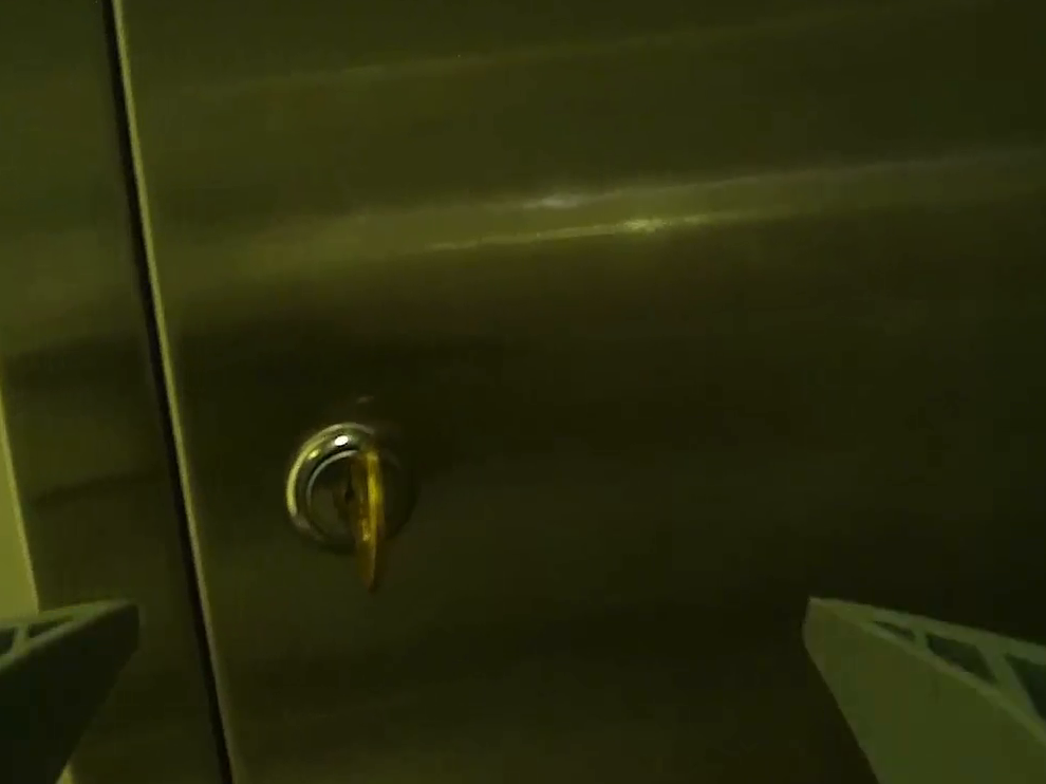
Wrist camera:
[request] I'm curious how wide the brass key @ 367,555 is. In cm, please. Answer in JSON.
[reply] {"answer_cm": 2.1}
[request] the depth at the brass key @ 367,555? In cm, please. Answer in JSON.
[reply] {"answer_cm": 17.1}
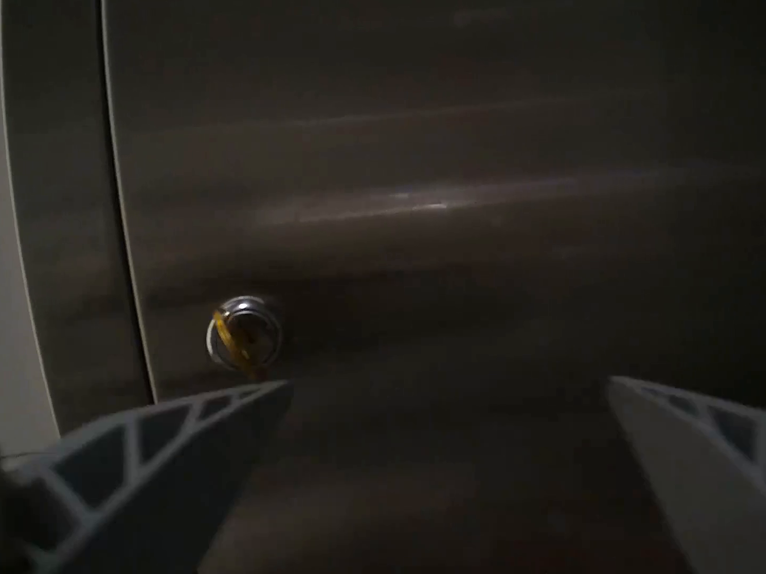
[request] I'm curious how wide the small brass key @ 248,343 is. In cm, please. Answer in JSON.
[reply] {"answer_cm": 2.0}
[request] the depth at the small brass key @ 248,343? In cm, please. Answer in JSON.
[reply] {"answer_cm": 13.5}
